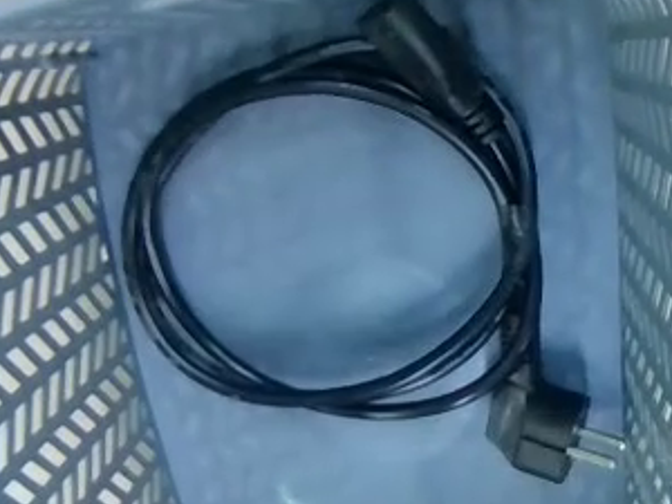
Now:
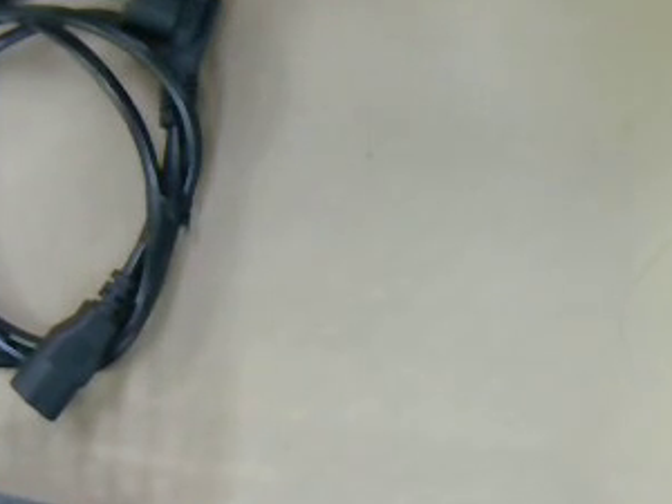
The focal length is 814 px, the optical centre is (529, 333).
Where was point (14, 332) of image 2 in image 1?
out of view
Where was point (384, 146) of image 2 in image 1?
out of view
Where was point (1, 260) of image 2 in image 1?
out of view
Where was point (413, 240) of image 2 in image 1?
out of view
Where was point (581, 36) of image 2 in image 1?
out of view
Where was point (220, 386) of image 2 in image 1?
out of view
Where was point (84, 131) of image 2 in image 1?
out of view
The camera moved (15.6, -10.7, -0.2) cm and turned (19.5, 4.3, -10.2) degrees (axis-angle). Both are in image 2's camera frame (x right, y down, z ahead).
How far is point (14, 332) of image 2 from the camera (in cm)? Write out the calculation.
In image 1: out of view, so can't triangulate
Depth ≈ 28.3 cm
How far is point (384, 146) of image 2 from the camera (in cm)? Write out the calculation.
In image 1: out of view, so can't triangulate
Depth ≈ 29.7 cm
